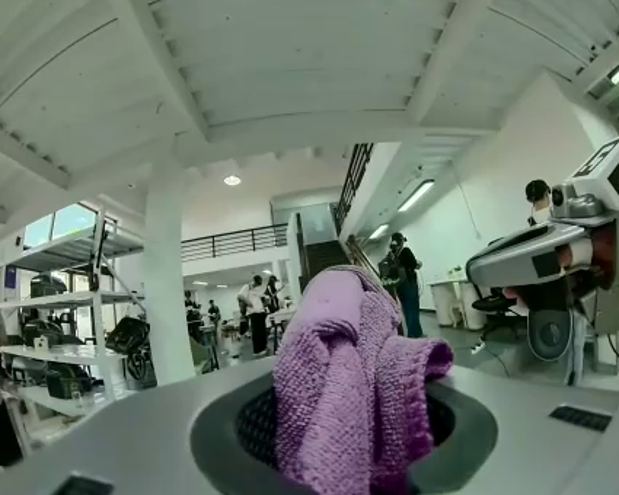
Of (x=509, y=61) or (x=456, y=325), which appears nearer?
(x=509, y=61)

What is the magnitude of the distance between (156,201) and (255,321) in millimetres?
2996

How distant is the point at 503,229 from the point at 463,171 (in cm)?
111.1

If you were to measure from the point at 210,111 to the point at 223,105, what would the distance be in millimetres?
135

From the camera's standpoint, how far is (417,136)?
195.5 centimetres

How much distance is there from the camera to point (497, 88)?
1.457 meters

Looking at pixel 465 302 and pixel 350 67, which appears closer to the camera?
pixel 350 67

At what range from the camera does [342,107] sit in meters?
1.857

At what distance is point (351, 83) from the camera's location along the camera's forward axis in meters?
1.590

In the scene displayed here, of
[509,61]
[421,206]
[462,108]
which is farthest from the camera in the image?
[421,206]

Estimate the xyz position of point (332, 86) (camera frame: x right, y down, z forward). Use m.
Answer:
(0.156, -1.372, 1.614)

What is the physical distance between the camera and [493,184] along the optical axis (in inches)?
86.10

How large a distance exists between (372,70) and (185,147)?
180.3cm

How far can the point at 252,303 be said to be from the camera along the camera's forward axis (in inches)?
165.49

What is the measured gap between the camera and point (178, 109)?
143.2 centimetres

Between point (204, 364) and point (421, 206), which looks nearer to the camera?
point (204, 364)

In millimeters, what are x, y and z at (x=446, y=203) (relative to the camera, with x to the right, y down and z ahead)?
(2357, -781, 3309)

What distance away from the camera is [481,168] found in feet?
7.656

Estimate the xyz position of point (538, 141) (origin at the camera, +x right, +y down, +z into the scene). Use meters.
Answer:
(2.309, -1.112, 1.392)

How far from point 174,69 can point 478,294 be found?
3.804 meters

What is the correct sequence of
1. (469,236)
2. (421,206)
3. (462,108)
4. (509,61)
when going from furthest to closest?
(421,206)
(469,236)
(462,108)
(509,61)

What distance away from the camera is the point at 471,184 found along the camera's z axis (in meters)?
2.618

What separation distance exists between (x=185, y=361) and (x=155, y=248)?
93.1 cm
